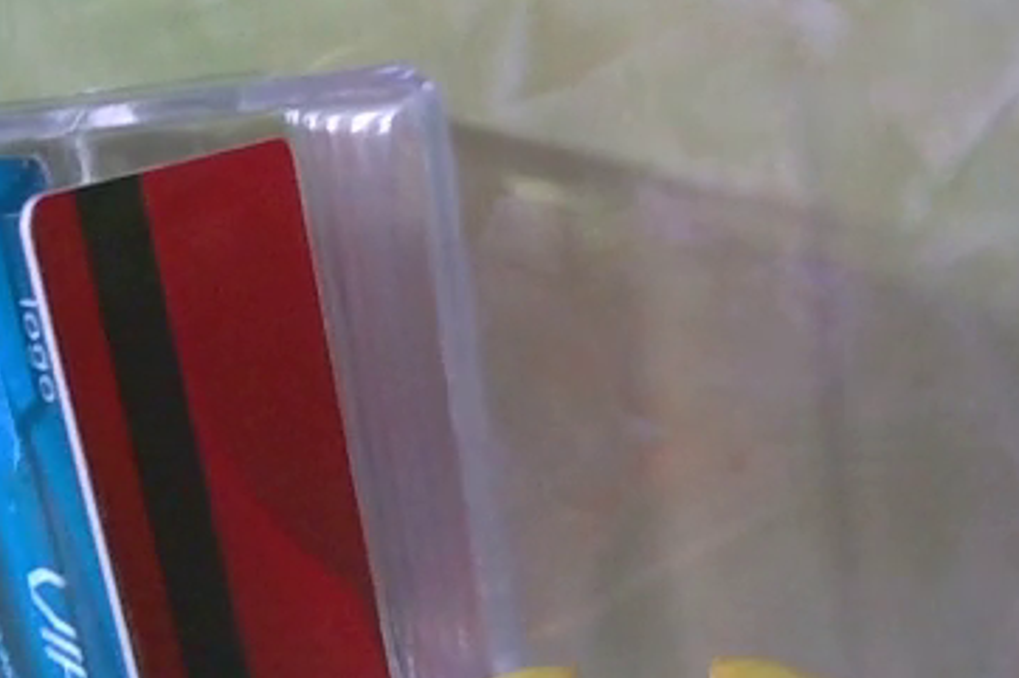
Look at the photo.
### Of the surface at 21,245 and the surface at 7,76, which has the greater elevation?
surface at 21,245

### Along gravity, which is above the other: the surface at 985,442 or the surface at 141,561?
surface at 141,561

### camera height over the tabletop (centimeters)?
16.0

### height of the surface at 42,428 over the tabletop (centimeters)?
3.9

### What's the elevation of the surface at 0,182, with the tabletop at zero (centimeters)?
3.8

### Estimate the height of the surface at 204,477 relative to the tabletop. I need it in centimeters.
4.3

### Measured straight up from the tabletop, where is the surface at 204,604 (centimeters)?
4.4

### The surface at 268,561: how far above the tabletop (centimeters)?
4.2

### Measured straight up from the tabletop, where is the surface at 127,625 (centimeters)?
4.5

